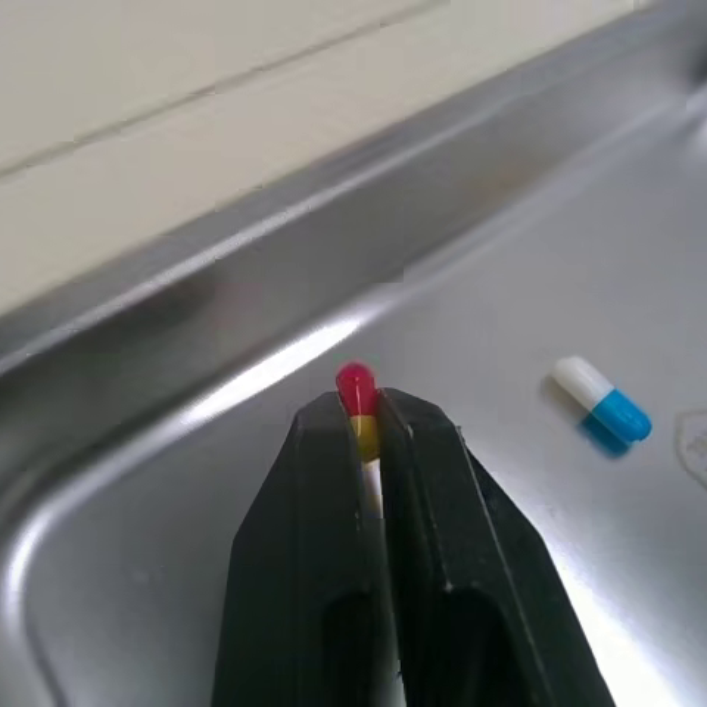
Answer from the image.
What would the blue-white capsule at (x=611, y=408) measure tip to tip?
Approximately 1.0 in.
